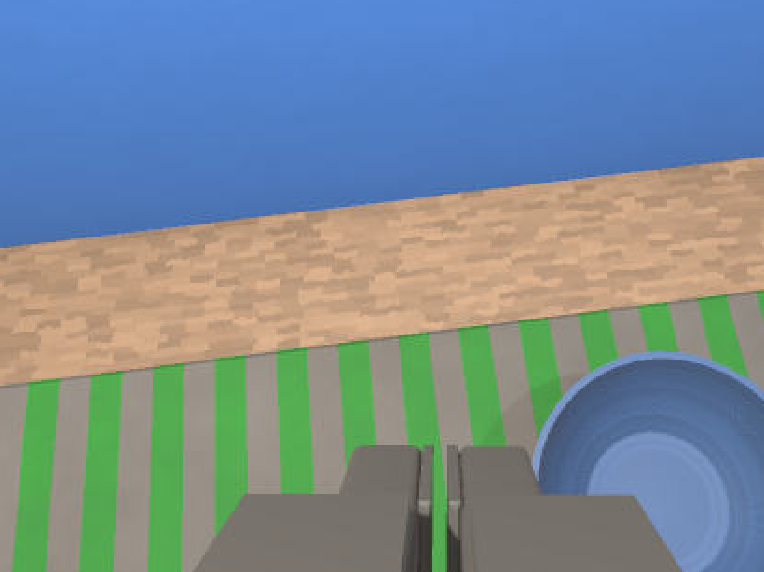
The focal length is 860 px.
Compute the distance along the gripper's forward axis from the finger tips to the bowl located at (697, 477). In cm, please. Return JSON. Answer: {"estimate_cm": 21.7}
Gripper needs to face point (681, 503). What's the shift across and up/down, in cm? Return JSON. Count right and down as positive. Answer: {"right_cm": 10.4, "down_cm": 7.9}
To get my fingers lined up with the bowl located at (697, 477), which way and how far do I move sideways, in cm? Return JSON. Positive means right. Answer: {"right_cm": 11.2}
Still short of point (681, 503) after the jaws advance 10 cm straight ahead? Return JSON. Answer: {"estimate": true}
